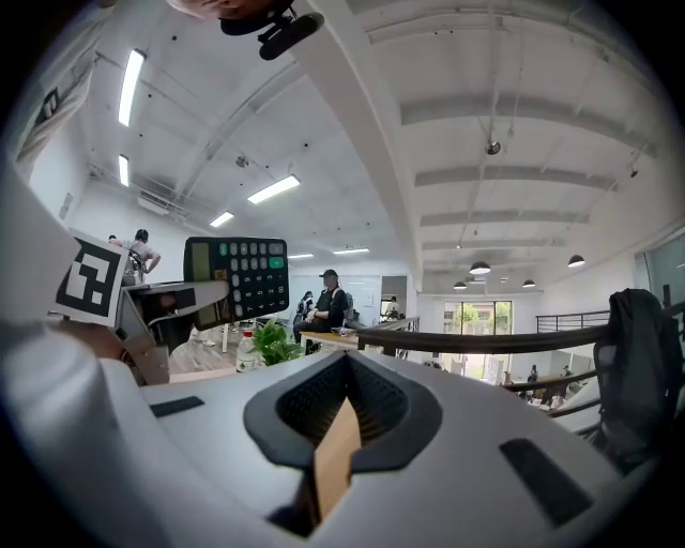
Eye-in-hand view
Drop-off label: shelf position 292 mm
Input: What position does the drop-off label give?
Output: 292 mm
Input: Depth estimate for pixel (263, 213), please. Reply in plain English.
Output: About 4.73 m from the camera.
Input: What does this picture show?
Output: It shows a fisheye view past a gripper into a bright indoor space, with a calculator held up on the left and people in the background.
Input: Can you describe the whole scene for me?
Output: A wide fisheye view shows a bright, white-walled room with a high ceiling, strip lights and hanging lamps. In front is a pale gripper with dark jaws, and to the left a dark calculator is held up near a black-and-white square marker. Several people, a green plant and a dark railing can be seen further back.
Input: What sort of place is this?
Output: A bright, open indoor workspace
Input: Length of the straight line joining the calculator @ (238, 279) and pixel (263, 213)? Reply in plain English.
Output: About 5.52 m.
